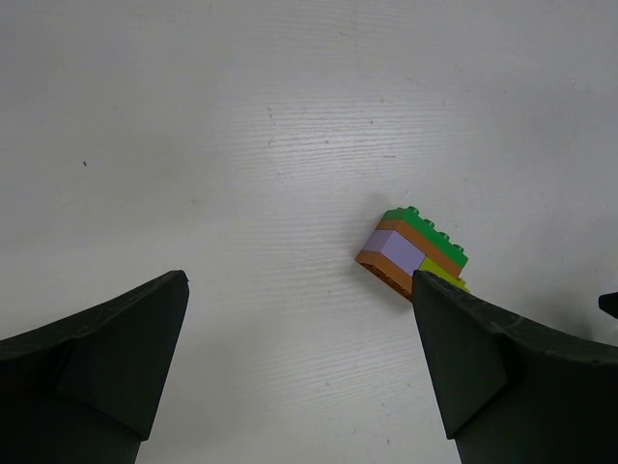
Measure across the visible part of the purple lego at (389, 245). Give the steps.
Actual size ≈ 4.2 cm
Endpoints: (371, 235), (421, 263)
Apparent size = sqrt((421 - 371)^2 + (263 - 235)^2) = 57 px
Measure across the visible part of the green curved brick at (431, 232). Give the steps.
Actual size ≈ 6.1 cm
Endpoints: (393, 209), (463, 252)
Apparent size = sqrt((463 - 393)^2 + (252 - 209)^2) = 82 px
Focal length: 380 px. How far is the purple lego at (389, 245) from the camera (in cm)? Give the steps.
Distance from the camera = focal length * actual size / apparent size = 380 * 4.2 / 57 = 28.0 cm
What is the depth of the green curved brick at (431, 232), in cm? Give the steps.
Distance from the camera = focal length * actual size / apparent size = 380 * 6.1 / 82 = 28.3 cm
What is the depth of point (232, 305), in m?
0.263
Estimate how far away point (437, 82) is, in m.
0.306
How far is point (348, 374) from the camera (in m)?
0.289
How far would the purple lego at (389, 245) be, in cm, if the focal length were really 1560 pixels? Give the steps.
Distance from the camera = focal length * actual size / apparent size = 1560 * 4.2 / 57 = 114.9 cm
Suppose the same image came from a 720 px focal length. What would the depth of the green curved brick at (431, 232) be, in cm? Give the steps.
Distance from the camera = focal length * actual size / apparent size = 720 * 6.1 / 82 = 53.6 cm
